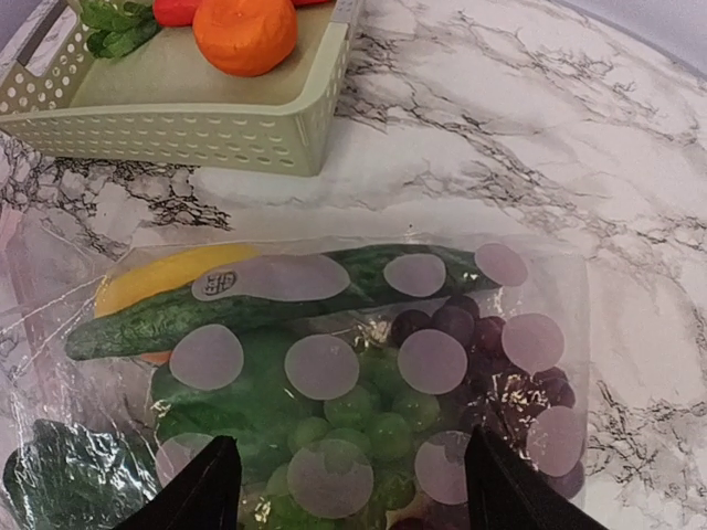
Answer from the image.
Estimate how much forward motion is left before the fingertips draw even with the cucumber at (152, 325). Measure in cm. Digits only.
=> 5.4
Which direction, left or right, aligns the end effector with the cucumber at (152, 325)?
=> left
